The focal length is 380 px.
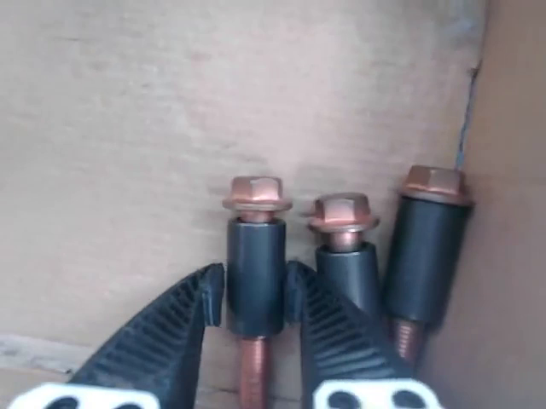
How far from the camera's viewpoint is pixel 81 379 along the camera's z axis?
0.259ft

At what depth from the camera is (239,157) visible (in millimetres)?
138

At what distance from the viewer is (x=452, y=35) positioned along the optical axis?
0.430ft

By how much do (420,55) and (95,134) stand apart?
118 mm

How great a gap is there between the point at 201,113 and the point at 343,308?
8.3 centimetres

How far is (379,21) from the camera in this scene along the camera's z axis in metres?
0.13

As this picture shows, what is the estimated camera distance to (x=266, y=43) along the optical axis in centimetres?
13.3

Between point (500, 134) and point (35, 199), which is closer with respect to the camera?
point (500, 134)

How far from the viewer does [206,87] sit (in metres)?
0.14

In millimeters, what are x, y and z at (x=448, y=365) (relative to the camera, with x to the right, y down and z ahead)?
(54, 52, 124)

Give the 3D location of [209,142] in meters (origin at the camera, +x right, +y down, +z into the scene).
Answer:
(-0.025, -0.022, 0.138)

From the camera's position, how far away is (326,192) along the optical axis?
0.454ft

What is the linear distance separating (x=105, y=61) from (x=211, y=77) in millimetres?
38

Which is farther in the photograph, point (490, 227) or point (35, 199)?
point (35, 199)

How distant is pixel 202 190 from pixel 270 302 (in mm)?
48

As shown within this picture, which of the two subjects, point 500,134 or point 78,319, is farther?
point 78,319

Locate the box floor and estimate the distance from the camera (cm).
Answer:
(128,102), 13.8 cm

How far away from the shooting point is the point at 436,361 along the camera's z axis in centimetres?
13.1
